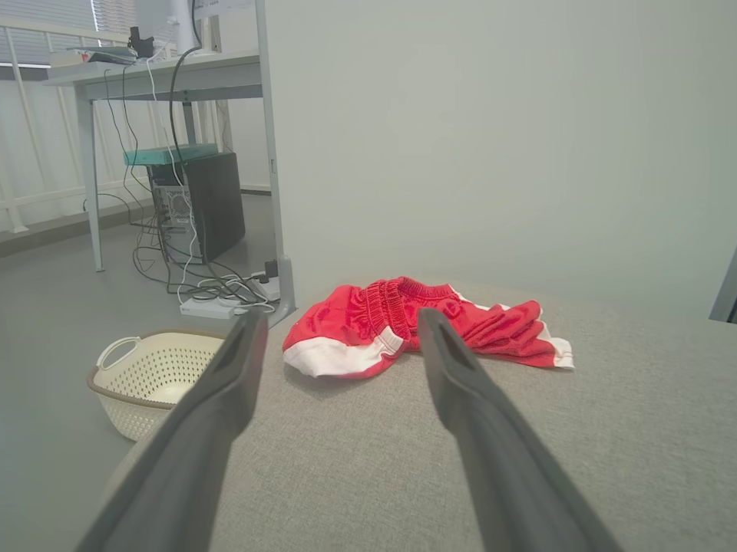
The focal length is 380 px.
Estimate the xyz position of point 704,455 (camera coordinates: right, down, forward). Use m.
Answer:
(0.229, 0.122, 0.254)

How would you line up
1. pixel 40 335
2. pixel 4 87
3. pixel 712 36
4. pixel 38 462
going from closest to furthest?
pixel 712 36 < pixel 38 462 < pixel 40 335 < pixel 4 87

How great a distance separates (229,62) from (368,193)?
49.8 cm

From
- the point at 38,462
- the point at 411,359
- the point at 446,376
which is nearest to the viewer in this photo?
the point at 446,376

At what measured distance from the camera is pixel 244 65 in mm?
957

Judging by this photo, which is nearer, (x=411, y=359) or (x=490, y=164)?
(x=411, y=359)

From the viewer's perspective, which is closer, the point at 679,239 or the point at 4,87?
the point at 679,239

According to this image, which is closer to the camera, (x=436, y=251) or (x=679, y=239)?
(x=679, y=239)

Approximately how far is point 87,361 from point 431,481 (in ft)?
3.68

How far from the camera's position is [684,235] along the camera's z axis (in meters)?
0.68

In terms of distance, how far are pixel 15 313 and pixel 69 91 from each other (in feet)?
4.87

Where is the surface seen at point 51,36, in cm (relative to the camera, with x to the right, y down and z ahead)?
(-175.0, -133.2, 195.8)

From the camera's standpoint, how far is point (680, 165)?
65.4 cm

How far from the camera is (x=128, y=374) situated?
79.9 cm

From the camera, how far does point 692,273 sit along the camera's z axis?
69.7 cm

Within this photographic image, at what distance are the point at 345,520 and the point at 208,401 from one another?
0.20 metres

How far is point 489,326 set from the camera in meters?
0.36

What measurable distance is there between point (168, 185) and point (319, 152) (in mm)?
958

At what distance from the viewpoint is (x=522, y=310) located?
14.69 inches

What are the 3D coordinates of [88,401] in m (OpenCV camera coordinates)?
(-0.670, 0.300, 0.839)

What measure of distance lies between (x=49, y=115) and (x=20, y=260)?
2.757ft

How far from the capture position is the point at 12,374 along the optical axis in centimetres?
93.1

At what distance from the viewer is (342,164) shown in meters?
0.90
